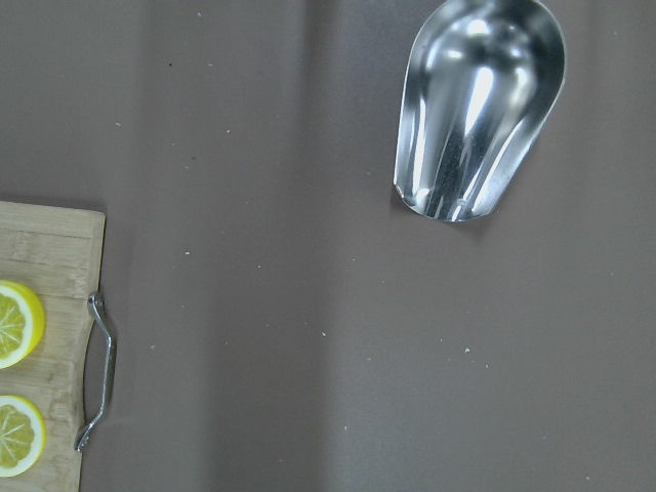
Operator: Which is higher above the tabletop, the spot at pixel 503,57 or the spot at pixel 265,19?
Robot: spot at pixel 503,57
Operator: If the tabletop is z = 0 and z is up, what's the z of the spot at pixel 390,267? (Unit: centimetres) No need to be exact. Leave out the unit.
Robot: 0
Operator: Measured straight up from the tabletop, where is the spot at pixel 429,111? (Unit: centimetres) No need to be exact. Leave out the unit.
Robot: 3
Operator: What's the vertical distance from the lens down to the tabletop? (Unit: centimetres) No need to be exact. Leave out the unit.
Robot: 35
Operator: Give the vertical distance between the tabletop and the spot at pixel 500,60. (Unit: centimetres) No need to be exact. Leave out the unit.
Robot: 3
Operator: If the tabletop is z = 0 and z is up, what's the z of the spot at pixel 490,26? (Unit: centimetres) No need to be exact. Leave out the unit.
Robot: 3
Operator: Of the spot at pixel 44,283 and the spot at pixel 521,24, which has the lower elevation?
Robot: spot at pixel 44,283
